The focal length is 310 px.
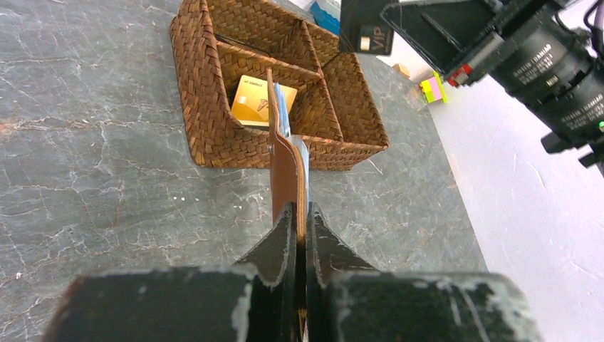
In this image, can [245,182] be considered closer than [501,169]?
Yes

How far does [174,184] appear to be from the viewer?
0.29 metres

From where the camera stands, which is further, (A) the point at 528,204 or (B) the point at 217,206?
(A) the point at 528,204

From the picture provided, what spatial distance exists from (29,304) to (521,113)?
0.91 meters

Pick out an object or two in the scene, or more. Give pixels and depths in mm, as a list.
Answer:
- flat gold-tan card [255, 103]: 366 mm
- thin black card [365, 25]: 293 mm

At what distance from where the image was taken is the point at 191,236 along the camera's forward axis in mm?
278

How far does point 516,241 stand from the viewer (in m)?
0.71

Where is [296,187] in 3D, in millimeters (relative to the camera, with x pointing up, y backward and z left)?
(-7, -135, 5)

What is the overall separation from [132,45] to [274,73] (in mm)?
148

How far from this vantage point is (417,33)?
0.28 m

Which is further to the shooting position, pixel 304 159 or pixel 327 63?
pixel 327 63

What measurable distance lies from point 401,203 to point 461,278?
1.791 ft

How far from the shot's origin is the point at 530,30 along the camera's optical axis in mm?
222

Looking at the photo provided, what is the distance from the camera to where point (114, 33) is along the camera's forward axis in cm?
30.5

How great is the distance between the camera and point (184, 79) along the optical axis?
32.1 cm

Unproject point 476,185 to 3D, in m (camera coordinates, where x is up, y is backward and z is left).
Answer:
(-0.036, -0.788, -0.435)

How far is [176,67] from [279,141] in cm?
23.8

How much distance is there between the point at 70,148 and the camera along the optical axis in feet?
0.79
